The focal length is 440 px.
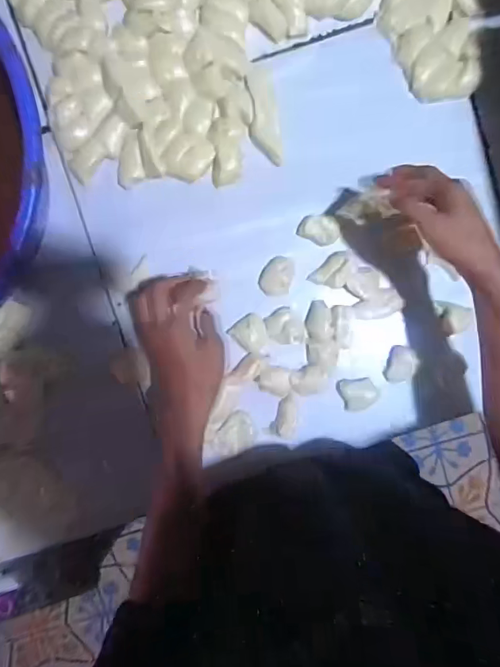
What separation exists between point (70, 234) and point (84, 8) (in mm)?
259

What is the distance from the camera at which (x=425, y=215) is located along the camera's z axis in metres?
0.406

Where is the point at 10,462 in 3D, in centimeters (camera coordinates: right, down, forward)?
(-30.2, 16.2, 54.8)

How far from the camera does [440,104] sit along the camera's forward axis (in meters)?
0.528

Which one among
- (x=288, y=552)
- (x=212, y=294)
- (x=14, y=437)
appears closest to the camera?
(x=212, y=294)

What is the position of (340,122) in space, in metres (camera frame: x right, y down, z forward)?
(0.112, -0.261, 0.539)

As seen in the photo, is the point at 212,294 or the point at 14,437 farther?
the point at 14,437

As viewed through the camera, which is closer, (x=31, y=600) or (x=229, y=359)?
(x=229, y=359)

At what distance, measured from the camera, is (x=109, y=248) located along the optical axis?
547 mm

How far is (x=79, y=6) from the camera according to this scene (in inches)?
19.98

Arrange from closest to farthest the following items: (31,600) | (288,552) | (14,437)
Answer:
1. (288,552)
2. (14,437)
3. (31,600)

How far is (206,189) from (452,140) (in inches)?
12.03

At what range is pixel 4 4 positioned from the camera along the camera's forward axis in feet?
1.707

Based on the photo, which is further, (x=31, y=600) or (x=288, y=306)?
(x=31, y=600)

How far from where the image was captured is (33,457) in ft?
1.823

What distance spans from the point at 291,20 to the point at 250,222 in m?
0.233

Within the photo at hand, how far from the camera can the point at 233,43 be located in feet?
1.680

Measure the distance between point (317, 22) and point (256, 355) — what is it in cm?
40.3

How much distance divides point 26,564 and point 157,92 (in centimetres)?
76.4

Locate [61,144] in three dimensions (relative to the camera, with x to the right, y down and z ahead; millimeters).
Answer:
(-229, -229, 528)

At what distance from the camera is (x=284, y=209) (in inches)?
21.15

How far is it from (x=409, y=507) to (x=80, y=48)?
0.648 m

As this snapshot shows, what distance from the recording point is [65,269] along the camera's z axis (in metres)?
0.544
